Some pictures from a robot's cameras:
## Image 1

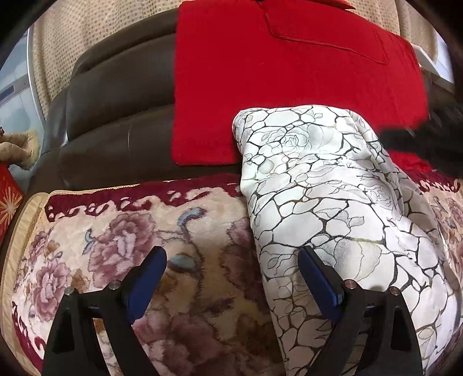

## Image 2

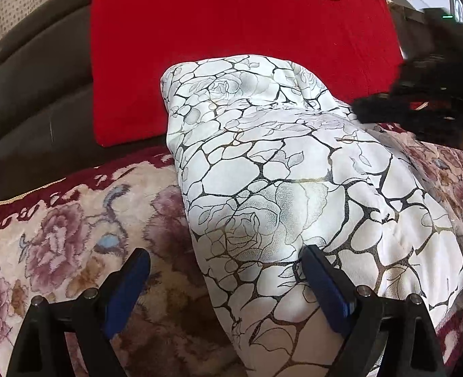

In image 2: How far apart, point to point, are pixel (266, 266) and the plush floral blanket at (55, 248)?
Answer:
About 0.234 metres.
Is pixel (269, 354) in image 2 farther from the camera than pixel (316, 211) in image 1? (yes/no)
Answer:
No.
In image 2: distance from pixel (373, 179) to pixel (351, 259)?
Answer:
About 0.055 metres.
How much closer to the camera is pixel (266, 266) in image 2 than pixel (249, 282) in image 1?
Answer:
0.042 metres.
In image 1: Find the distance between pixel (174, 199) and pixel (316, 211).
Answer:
About 0.210 metres.
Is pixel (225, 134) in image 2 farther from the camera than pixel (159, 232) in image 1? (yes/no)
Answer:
No.
